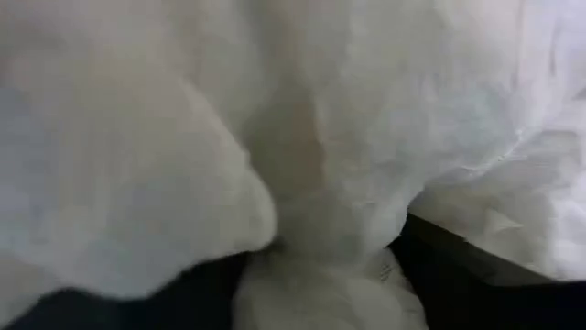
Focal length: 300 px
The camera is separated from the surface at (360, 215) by 0.08 m.
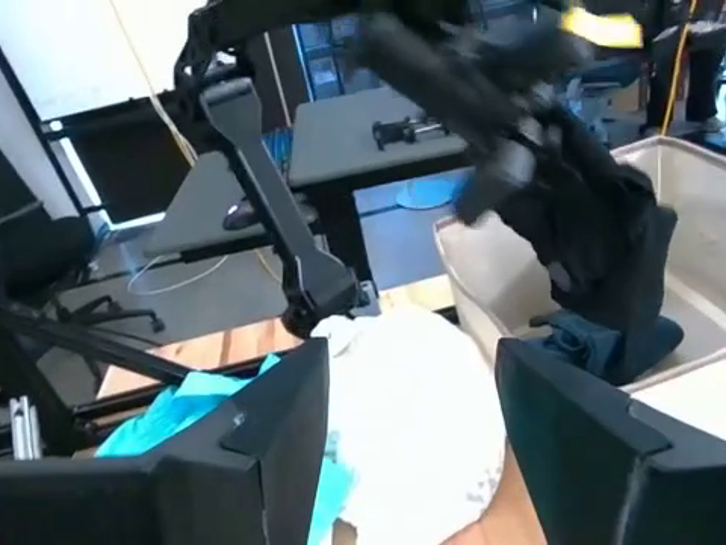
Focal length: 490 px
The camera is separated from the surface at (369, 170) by 0.94 m.
